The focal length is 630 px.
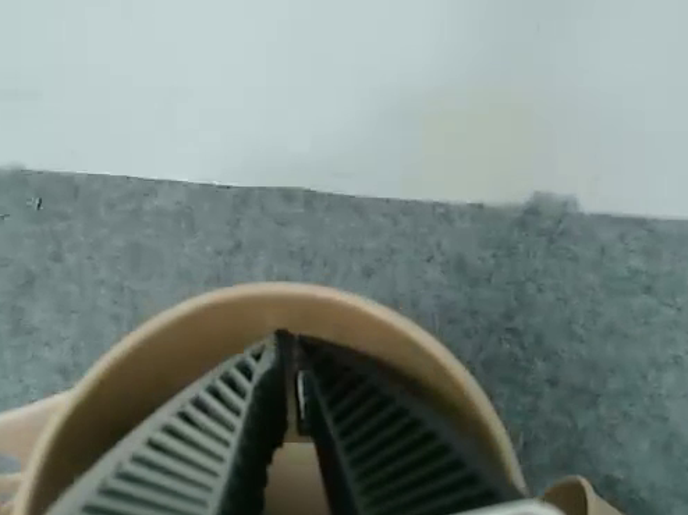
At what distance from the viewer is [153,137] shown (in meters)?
0.354

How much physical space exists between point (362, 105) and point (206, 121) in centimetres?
8.7

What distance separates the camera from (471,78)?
298 mm

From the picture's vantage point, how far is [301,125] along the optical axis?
335 mm

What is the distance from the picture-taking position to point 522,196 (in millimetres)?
329

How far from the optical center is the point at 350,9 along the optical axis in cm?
27.5

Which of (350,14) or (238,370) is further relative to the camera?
(350,14)

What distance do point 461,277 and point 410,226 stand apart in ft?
0.126

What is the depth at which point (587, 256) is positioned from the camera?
312 millimetres

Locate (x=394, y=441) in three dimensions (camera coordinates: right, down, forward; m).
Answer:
(0.008, 0.028, 0.095)

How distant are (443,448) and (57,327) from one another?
0.264 metres

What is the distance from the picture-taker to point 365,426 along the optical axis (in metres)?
0.098

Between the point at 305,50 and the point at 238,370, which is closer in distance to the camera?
the point at 238,370

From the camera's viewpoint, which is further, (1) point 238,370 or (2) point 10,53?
(2) point 10,53

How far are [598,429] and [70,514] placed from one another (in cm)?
24.8

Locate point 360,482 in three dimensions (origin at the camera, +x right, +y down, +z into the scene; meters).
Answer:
(0.002, 0.031, 0.088)

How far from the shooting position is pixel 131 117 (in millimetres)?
347

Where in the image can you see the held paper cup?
[176,344]
